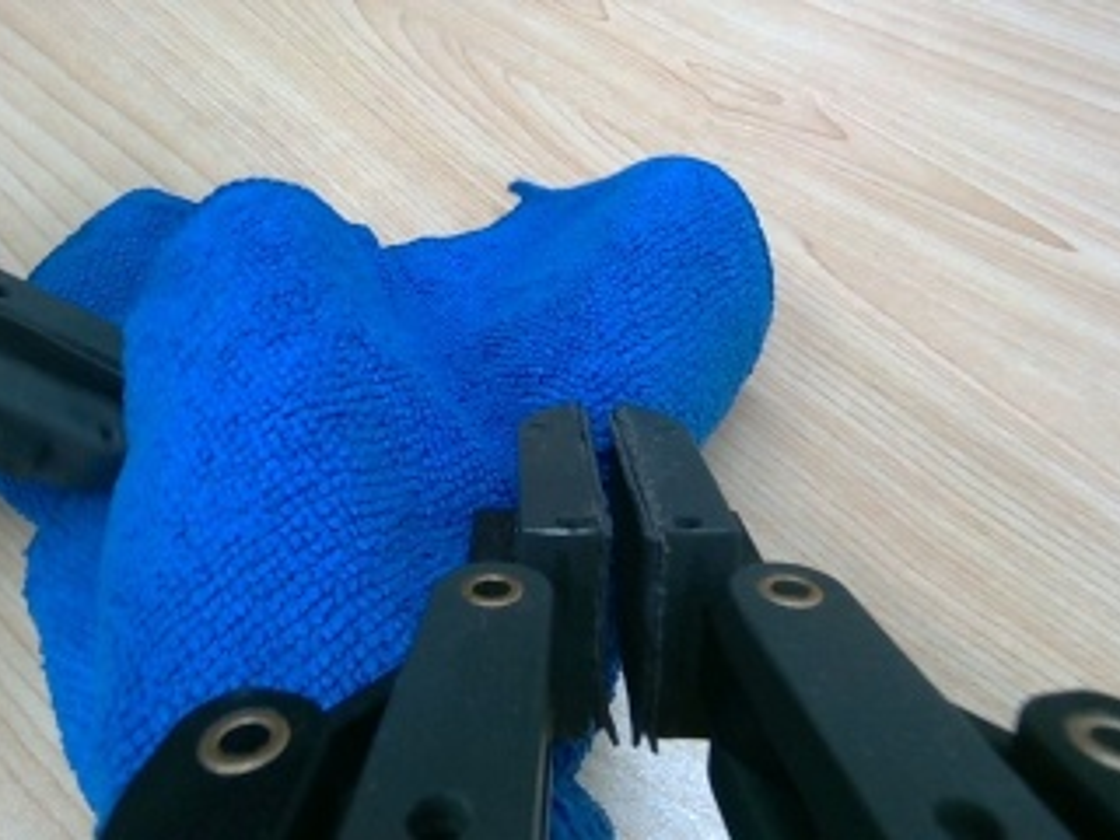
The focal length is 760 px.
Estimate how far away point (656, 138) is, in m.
0.238
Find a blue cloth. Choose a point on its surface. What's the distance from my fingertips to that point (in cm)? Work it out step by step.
Where the fingertips would meet: at (590, 463), depth ≈ 11.2 cm
Blue cloth: at (344, 362), depth ≈ 9.7 cm
Ahead = object depth − fingertip depth = 9.7 − 11.2 = -1.5 cm
Right of the fingertips ≈ -3.3 cm
Down from the fingertips ≈ -1.4 cm
Total distance = √(ahead² + right² + down²) = √((-1.5)² + (-3.3)² + (-1.4)²) = 3.9 cm
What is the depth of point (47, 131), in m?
0.240
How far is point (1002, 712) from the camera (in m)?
0.142
